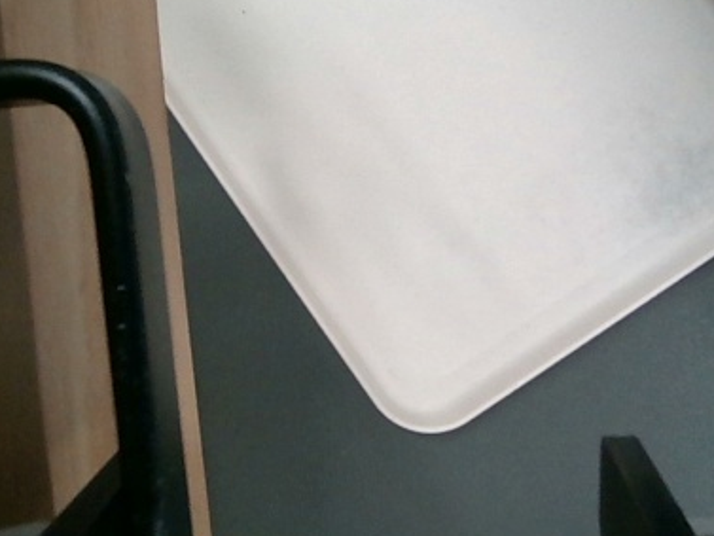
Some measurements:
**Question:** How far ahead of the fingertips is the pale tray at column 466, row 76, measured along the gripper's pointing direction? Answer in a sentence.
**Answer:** The pale tray lies ahead of the gripper tips, along the gripper axis, by 9.4 inches.

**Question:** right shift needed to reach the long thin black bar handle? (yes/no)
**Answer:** No

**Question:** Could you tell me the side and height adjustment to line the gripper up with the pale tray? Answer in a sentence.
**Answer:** Getting the TCP in line with the pale tray takes 1.2 inches right and 3.4 inches up.

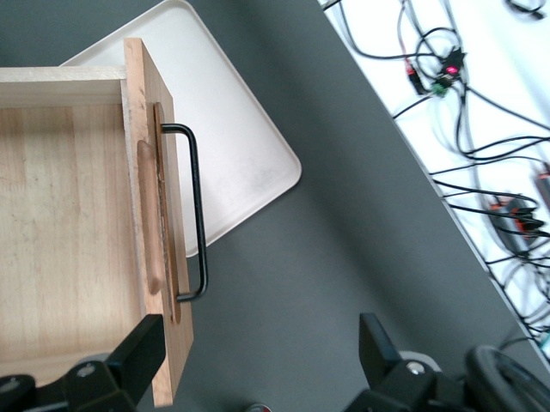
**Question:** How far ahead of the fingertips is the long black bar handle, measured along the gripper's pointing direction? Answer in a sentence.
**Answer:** The long black bar handle lies ahead of the gripper tips, along the gripper axis, by 6.6 inches.

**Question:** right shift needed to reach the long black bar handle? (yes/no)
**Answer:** No

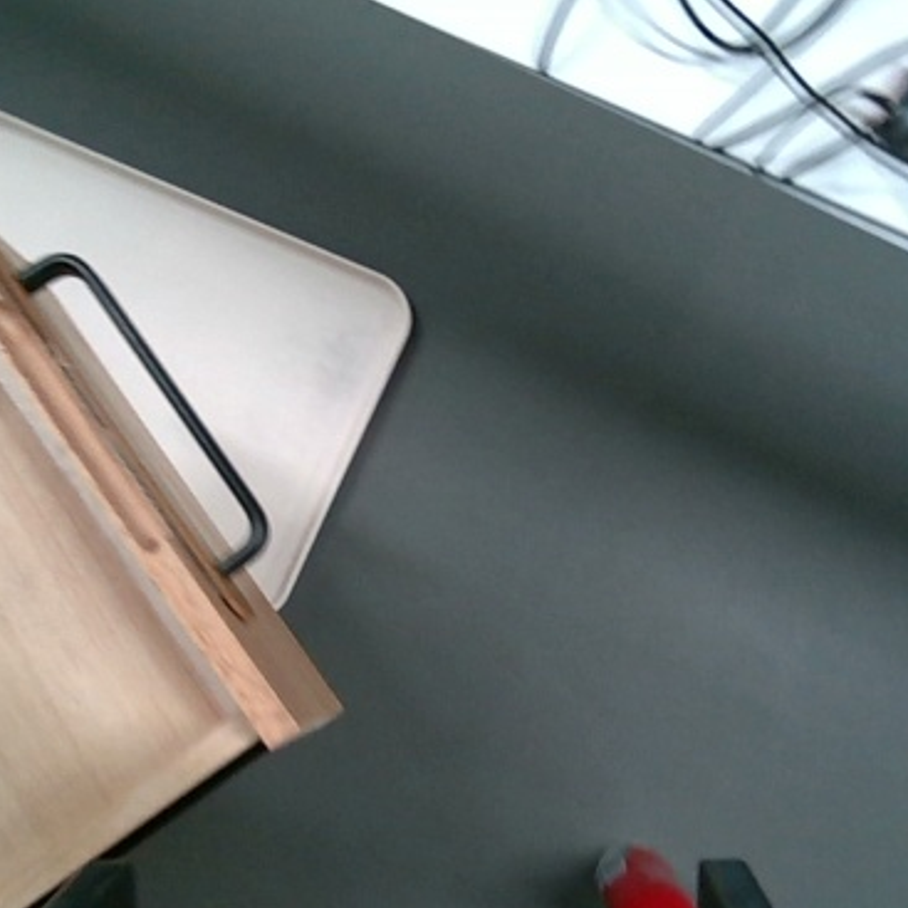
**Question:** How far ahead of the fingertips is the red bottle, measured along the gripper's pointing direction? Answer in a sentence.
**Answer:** The red bottle lies ahead of the gripper tips, along the gripper axis, by 14.4 inches.

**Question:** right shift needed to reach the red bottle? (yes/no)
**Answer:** Yes

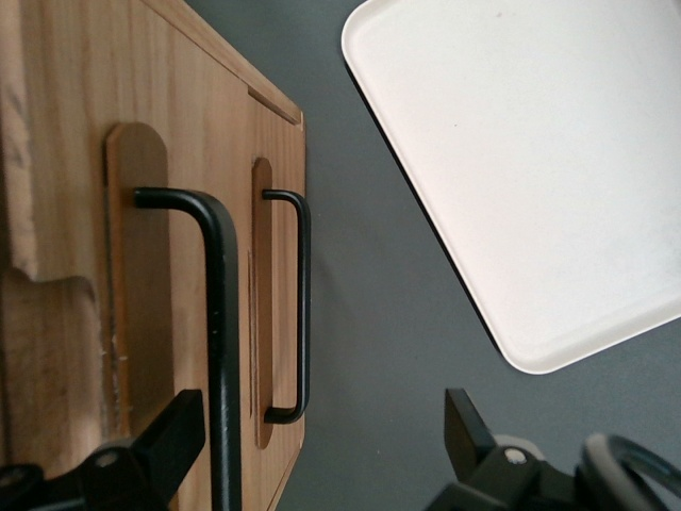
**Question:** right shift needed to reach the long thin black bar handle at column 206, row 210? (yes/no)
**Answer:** No

